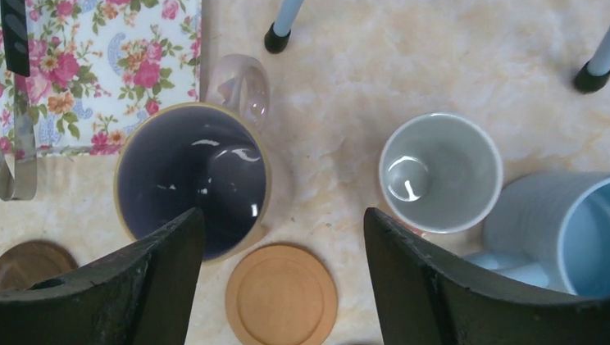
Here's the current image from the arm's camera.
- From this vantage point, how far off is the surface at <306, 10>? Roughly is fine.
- Approx. 31 centimetres.
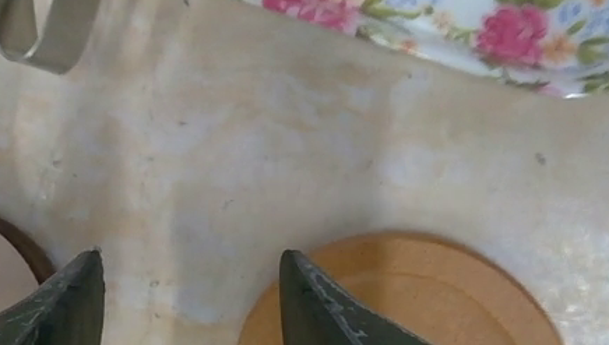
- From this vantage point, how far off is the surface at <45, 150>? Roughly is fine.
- Approx. 19 centimetres.
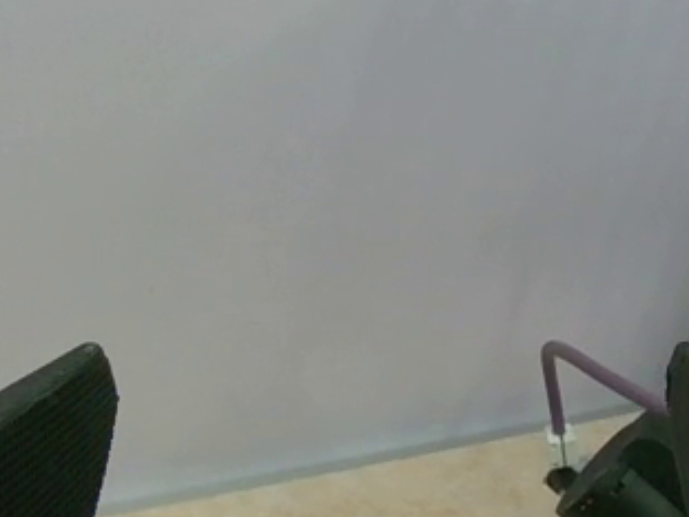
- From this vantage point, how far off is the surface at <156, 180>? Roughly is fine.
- Approx. 73 centimetres.
